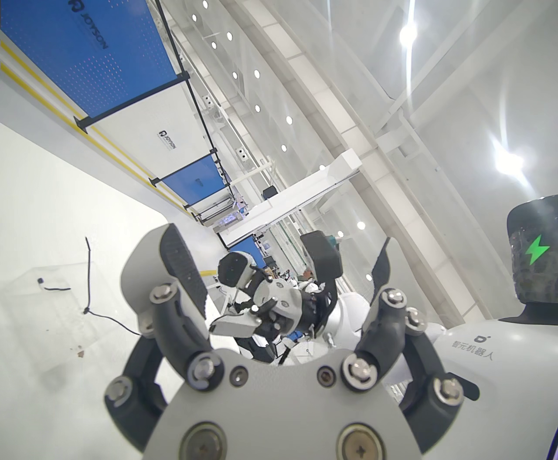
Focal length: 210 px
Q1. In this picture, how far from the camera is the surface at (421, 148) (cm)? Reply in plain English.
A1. The surface at (421, 148) has a depth from the camera of 381.7 cm.

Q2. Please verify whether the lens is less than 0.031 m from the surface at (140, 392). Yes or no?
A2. No.

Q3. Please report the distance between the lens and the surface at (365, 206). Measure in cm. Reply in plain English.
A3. Seen from the camera, the surface at (365, 206) lies at a depth of 506.3 cm.

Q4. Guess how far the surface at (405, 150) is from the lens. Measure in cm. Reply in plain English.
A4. The surface at (405, 150) lies at roughly 413.3 cm from the camera.

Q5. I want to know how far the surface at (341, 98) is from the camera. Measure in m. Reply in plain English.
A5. The camera is separated from the surface at (341, 98) by 4.410 m.

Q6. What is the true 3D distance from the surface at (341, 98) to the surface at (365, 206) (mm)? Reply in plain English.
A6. The surface at (341, 98) and the surface at (365, 206) sit about 2475 mm from each other.

